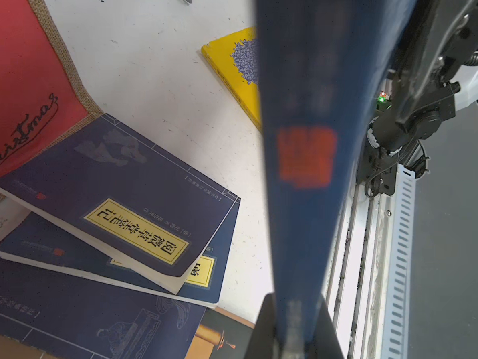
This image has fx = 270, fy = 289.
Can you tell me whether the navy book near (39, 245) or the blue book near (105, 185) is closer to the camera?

The navy book.

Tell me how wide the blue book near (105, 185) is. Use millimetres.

128 millimetres.

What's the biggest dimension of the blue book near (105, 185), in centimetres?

19.5 centimetres.

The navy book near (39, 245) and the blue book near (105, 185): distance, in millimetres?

74 millimetres.

